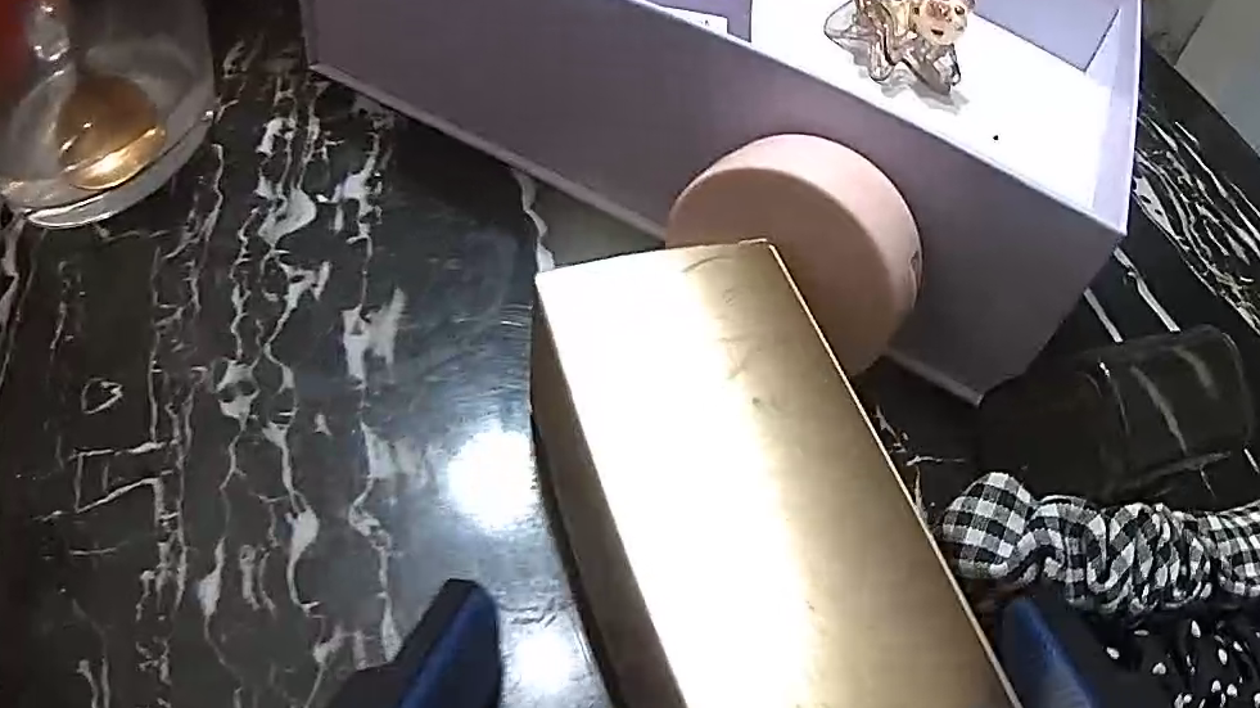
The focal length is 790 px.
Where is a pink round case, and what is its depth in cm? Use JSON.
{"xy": [813, 244], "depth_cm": 14.2}
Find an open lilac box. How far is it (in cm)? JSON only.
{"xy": [577, 46], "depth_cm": 16.1}
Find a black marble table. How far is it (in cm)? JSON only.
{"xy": [235, 437], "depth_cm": 13.2}
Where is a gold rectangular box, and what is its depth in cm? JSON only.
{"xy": [762, 540], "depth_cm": 10.5}
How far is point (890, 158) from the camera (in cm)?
14.8
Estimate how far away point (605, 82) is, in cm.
16.5
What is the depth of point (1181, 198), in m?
0.273
